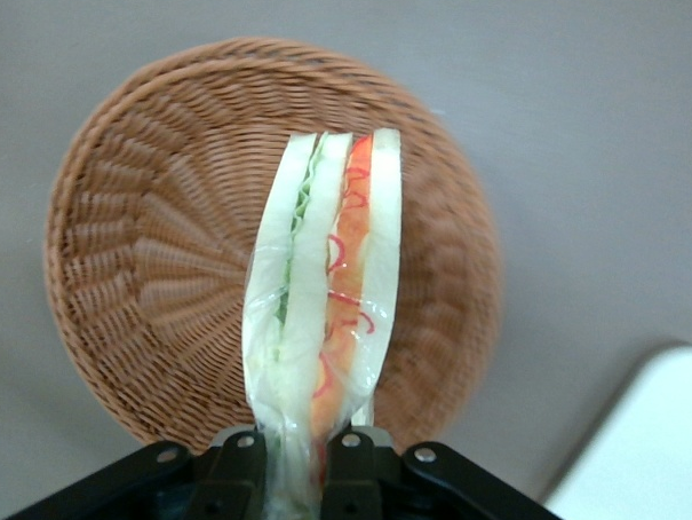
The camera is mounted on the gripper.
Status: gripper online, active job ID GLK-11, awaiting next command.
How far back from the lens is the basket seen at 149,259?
about 33.0 centimeters

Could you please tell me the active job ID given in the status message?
GLK-11

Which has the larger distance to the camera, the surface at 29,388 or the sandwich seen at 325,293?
the surface at 29,388

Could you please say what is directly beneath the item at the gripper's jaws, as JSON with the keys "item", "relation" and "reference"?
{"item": "sandwich", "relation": "above", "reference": "wicker basket"}

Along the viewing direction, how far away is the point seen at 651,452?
about 32.3 centimeters

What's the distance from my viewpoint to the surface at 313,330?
about 13.7 centimeters

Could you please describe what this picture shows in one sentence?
A black gripper is at a sandwich in clear wrapping over a round brown wicker basket on a grey surface, with part of a white object at the lower right.

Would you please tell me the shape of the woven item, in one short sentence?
It is round.

